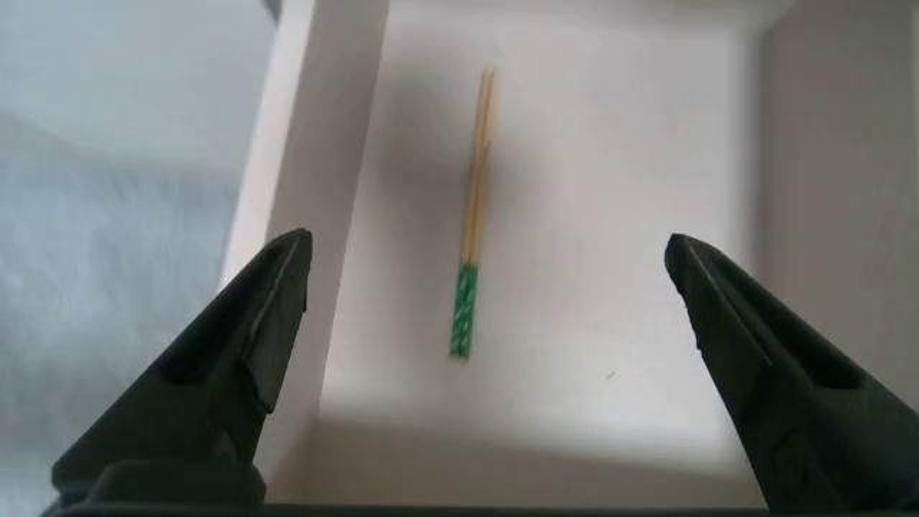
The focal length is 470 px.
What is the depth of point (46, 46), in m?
0.351
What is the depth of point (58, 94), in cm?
43.2
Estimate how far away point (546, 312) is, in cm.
36.4
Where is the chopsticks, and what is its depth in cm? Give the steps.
Location: (477, 187)
Endpoints: (459, 358), (491, 69)
Span in the image = sqrt((491 - 459)**2 + (358 - 69)**2) = 291 px
Physical span ~ 23.8 cm
Depth = focal length * physical span / span in the image = 470 * 23.8 / 291 = 38.4 cm
